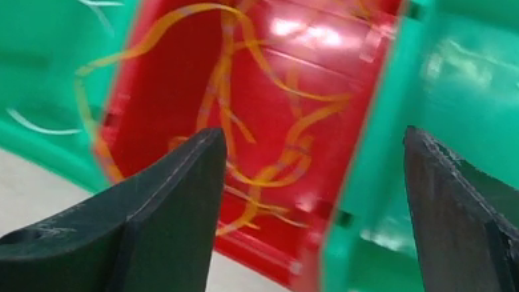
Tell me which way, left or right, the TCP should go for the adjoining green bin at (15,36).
left
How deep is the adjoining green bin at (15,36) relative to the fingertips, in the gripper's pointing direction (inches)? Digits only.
5.6
